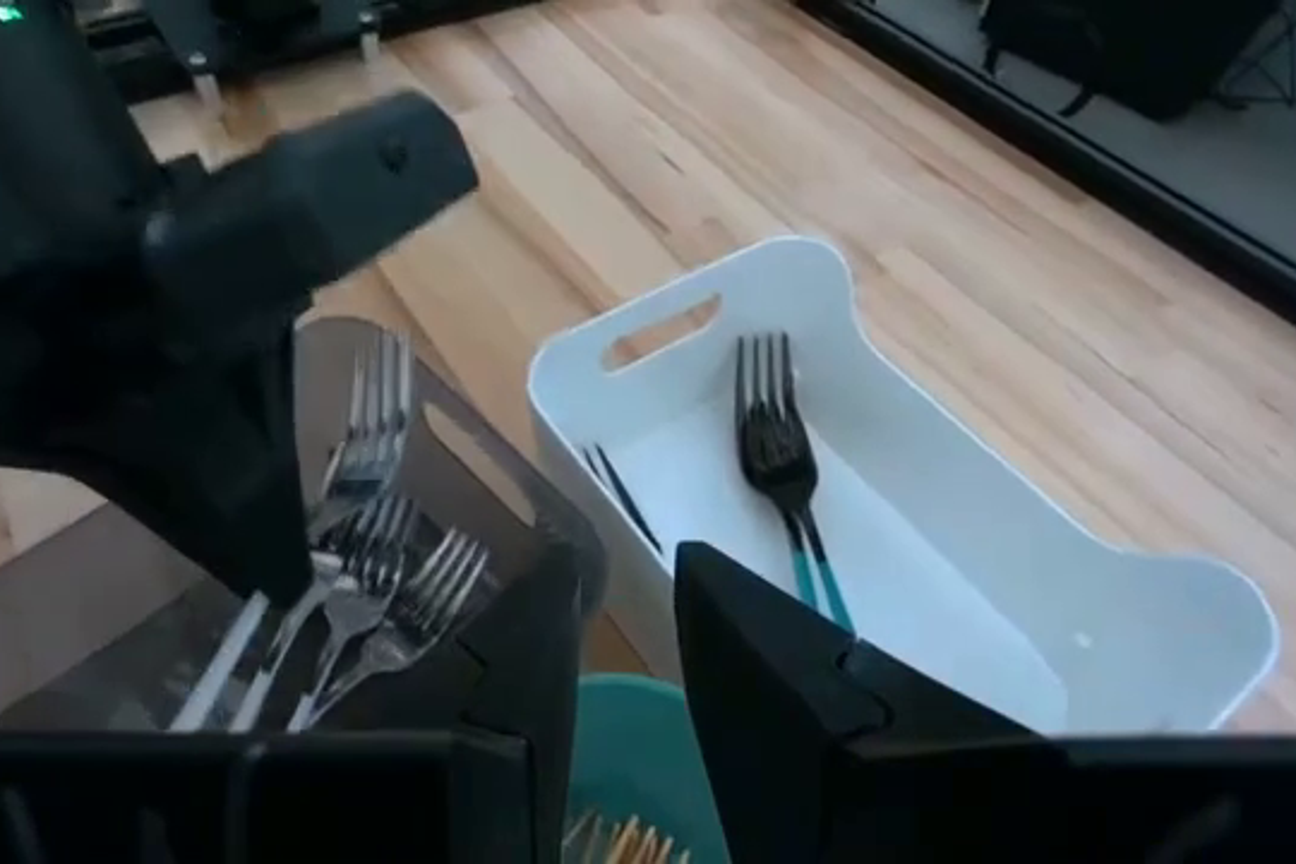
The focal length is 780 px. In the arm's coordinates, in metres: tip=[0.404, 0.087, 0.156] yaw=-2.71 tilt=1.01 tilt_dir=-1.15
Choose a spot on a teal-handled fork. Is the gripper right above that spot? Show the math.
Teal-handled fork: pixel (783, 457)
Spot straight below the gripper: (592, 808)
Gap right in the image ≈ 0.078 m
Gap up in the image ≈ 0.131 m
Image right, in the arm's axes = (cos(yaw), sin(yaw)) = (cos(-2.71), sin(-2.71)) = (-0.908, -0.418)
Image up, in the arm's axes = (-sin(yaw), cos(yaw)) = (0.418, -0.908)
Move = gap right × image right + gap up × image up = 0.078 × (-0.908, -0.418) + 0.131 × (0.418, -0.908) = (-0.016, -0.152) m
New position = tip + move = (0.404, 0.087) + (-0.016, -0.152) = (0.388, -0.065) m
Distance to move = √((-0.016)² + (-0.152)²) = 0.153 m
Lined up (within 0.02 m)? 0.153 ≥ 0.02, so no
